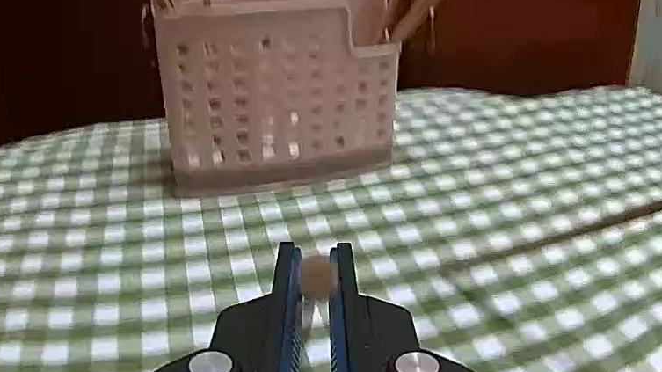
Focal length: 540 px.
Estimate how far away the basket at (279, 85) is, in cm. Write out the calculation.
True size ~ 17.8 cm
Edges: (163, 98), (396, 69)
Apparent size = sqrt((396 - 163)**2 + (98 - 69)**2) = 235 px
Distance = focal length * true size / apparent size = 540 * 17.8 / 235 = 40.9 cm
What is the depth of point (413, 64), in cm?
79.5
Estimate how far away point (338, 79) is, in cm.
40.2
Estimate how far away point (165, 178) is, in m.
0.44
